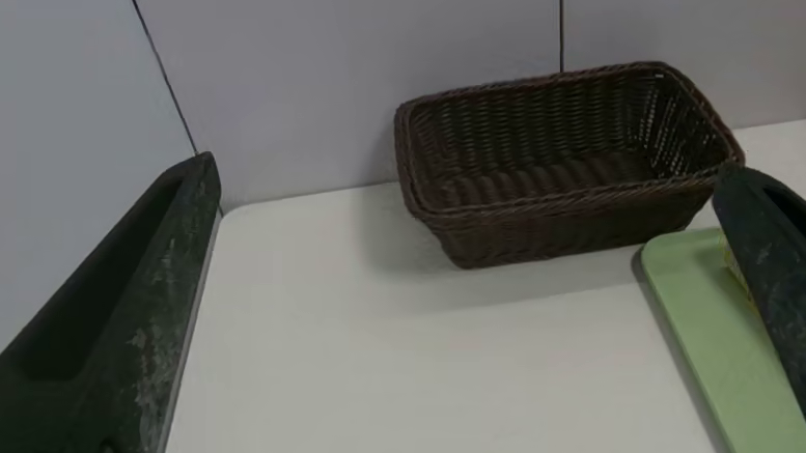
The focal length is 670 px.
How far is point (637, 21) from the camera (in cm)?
67.1
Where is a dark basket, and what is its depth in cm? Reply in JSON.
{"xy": [560, 157], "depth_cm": 73.9}
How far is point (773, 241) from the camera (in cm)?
10.2
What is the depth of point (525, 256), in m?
0.634
